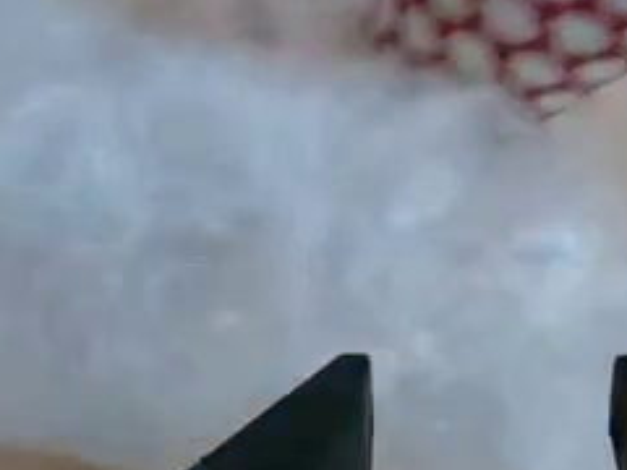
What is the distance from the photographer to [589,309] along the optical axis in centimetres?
24.4

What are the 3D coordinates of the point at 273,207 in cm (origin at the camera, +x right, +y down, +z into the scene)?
(-0.8, -0.6, 19.3)

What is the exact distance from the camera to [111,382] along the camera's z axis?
16.1 cm

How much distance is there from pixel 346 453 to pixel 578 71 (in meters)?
0.17

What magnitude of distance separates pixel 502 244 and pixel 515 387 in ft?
0.14

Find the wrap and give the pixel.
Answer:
(233, 215)

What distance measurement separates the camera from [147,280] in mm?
171

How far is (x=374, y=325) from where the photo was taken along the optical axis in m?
0.20

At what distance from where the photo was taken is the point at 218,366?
172 mm

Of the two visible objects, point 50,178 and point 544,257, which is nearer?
point 50,178

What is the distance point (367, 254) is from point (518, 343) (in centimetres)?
5.1

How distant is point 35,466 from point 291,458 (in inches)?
3.84

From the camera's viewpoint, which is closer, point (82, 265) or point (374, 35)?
point (82, 265)

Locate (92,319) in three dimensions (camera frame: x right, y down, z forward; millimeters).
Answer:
(-40, 16, 163)

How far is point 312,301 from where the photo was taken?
190 millimetres

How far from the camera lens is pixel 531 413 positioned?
0.695 ft

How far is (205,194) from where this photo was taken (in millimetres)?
185
